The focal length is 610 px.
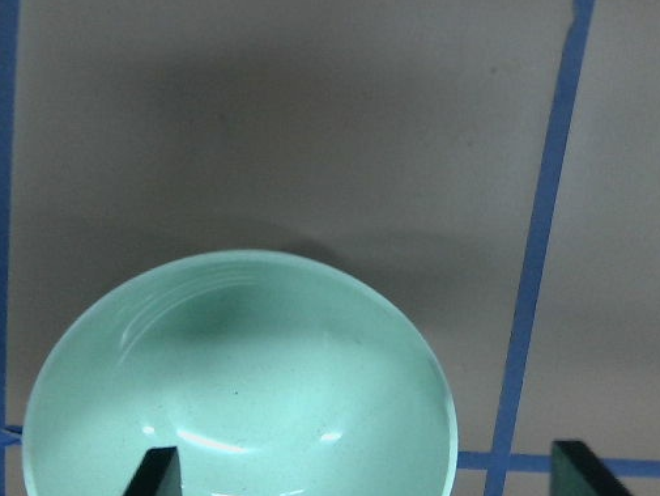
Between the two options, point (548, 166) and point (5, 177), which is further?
point (548, 166)

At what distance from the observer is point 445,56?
0.249 metres

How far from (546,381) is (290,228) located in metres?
0.139

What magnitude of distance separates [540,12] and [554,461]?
18.3cm

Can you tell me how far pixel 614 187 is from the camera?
0.879ft

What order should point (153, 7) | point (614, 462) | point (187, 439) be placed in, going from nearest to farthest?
point (153, 7) → point (187, 439) → point (614, 462)

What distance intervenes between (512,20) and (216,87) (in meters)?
0.124

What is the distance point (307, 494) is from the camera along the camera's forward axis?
10.17 inches

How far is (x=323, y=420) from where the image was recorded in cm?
26.2

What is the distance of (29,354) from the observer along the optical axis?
0.259 meters

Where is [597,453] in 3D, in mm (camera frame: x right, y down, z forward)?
(128, 98, 294)

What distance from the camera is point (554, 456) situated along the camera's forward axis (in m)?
0.145

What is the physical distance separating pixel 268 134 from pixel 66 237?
95 millimetres

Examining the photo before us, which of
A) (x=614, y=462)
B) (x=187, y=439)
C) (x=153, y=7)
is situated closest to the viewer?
(x=153, y=7)

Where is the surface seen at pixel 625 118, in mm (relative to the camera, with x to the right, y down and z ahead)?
(126, -55, 262)

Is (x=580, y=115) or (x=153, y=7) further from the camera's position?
(x=580, y=115)

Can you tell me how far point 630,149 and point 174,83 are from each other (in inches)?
7.69

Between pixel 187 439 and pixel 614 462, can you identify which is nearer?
pixel 187 439

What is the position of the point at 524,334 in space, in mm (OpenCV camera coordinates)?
(88, 39, 279)

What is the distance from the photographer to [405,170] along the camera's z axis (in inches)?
10.14

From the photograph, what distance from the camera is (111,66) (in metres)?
0.238

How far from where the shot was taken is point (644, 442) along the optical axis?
0.970ft

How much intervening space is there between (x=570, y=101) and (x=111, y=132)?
0.191 m
